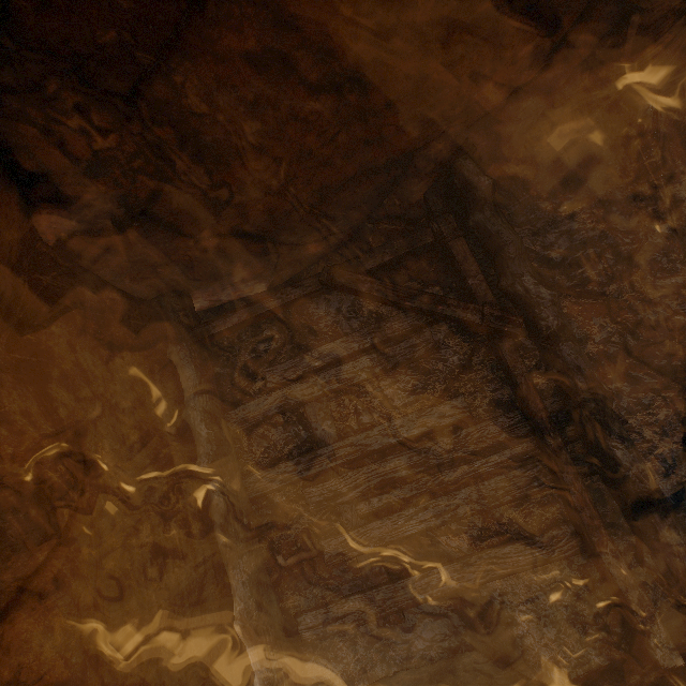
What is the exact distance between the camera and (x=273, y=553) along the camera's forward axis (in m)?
3.72

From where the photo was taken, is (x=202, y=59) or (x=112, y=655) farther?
(x=112, y=655)

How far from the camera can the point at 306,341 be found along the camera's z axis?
14.1 ft

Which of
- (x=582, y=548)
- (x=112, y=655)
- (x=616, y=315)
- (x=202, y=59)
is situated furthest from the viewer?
(x=616, y=315)

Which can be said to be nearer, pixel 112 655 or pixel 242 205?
pixel 112 655

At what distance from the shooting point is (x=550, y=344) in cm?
303

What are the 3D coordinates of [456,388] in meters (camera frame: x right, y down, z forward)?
(1.22, 0.49, 3.70)

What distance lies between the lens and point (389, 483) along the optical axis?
3.30 metres

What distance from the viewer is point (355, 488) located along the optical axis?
3340 mm

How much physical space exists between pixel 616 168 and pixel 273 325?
406cm

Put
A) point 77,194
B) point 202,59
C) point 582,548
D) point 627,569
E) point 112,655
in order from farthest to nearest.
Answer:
point 582,548 > point 627,569 > point 77,194 > point 112,655 > point 202,59

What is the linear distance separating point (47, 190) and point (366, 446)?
3.16 meters

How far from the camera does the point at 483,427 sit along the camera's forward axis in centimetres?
324

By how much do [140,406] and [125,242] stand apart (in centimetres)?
149

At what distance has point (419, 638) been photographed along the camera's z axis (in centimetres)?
358

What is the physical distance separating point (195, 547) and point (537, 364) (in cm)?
386

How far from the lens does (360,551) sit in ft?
10.6

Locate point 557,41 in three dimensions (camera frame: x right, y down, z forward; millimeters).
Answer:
(1602, -2249, 2557)

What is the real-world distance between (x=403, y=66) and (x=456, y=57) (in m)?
0.36

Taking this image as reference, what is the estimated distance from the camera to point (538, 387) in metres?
3.72

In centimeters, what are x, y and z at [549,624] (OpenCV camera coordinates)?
(170, 232, 283)

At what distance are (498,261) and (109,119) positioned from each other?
319 cm
